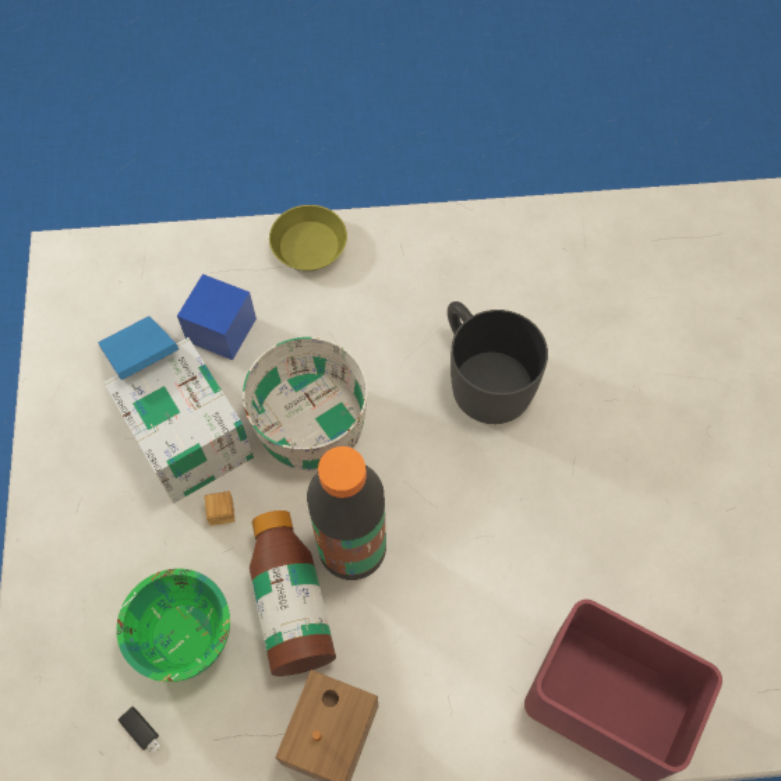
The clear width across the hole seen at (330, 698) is 12 mm.
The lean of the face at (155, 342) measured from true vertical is 46 deg.
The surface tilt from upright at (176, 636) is 90 deg.
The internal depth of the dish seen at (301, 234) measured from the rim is 14 mm.
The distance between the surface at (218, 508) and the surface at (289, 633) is 123 mm.
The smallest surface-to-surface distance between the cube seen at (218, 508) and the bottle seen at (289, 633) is 19 mm.
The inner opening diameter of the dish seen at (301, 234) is 67 mm.
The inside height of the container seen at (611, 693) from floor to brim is 72 mm.
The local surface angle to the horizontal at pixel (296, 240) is 0 deg.
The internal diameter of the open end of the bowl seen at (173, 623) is 72 mm.
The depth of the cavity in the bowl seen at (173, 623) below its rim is 35 mm.
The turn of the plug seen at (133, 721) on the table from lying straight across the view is 45 deg.
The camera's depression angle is 64 deg.
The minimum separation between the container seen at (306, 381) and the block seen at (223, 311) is 41 mm.
